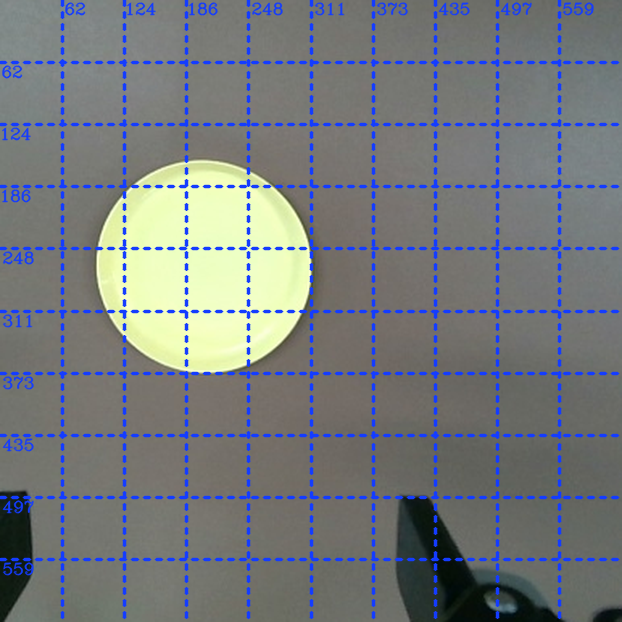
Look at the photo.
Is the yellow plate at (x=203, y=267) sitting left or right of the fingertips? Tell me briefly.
left

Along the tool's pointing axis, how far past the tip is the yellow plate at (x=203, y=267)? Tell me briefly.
39.2 cm along the approach axis.

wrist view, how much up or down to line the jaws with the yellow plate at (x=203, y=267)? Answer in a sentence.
That's 3.0 cm up, gripper frame.

